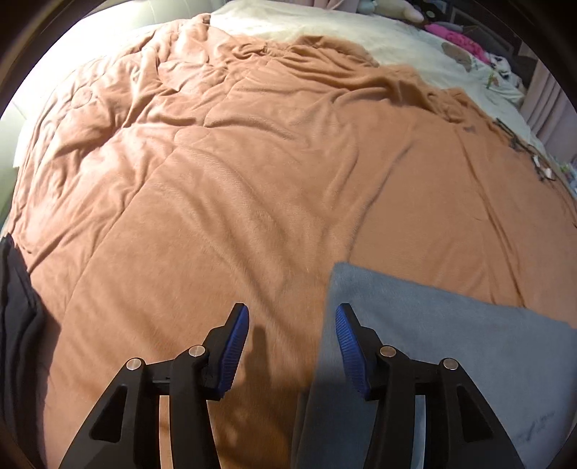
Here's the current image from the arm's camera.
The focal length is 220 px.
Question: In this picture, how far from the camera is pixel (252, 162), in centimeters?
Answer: Depth: 21.5 centimeters.

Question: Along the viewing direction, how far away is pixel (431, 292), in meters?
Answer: Pixel (431, 292) sits about 0.143 meters away.

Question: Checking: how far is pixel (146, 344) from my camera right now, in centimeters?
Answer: Pixel (146, 344) sits about 12.6 centimeters away.

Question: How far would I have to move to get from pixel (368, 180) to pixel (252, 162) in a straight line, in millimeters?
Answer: About 119 millimeters apart.

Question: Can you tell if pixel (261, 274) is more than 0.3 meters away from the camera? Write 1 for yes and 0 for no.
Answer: 0

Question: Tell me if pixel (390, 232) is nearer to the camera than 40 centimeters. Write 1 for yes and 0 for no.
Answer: 1

